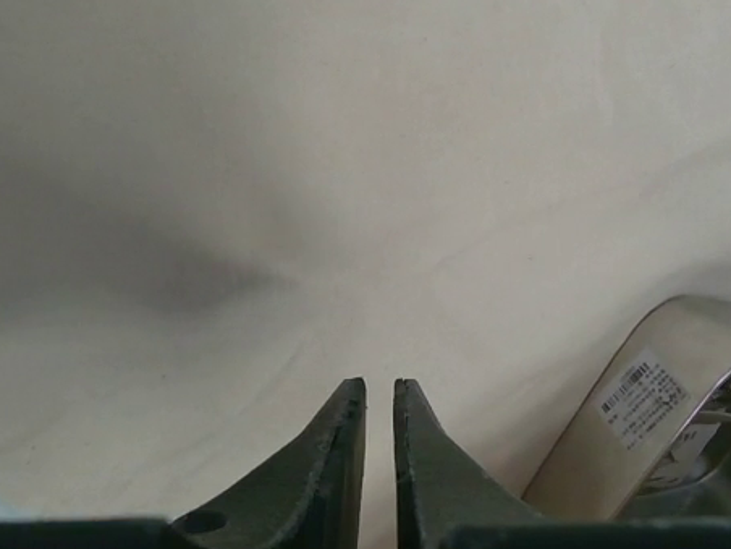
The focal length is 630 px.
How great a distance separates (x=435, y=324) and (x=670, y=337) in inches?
4.53

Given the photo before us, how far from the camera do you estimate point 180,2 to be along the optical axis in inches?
4.82

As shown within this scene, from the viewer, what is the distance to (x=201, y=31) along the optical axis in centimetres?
12.7

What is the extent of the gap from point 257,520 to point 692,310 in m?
0.24

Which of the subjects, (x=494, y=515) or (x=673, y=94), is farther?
(x=673, y=94)

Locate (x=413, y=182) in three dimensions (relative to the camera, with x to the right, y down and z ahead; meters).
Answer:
(0.013, -0.025, 0.171)

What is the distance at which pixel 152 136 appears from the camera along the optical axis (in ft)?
0.44

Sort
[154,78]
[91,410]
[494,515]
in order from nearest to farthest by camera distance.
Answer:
[494,515], [154,78], [91,410]

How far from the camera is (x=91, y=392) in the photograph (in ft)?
0.53

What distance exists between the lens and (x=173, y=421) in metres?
0.18

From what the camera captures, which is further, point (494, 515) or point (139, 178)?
point (139, 178)

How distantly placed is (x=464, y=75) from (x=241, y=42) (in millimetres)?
58

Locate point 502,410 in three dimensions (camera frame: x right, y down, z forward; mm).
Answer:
(56, 55, 253)

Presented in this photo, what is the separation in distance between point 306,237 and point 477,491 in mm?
96

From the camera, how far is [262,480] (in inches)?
3.47

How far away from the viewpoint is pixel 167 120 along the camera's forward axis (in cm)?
13.3

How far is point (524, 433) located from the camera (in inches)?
10.72

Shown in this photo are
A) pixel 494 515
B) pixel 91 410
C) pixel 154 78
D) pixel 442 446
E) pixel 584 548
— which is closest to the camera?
pixel 584 548

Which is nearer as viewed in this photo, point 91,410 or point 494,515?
point 494,515

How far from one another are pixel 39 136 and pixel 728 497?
471 mm

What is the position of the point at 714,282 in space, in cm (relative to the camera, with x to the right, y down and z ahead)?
(16.3, 0.4, 28.1)

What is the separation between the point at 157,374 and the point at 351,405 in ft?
0.22

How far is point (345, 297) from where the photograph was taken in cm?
18.2
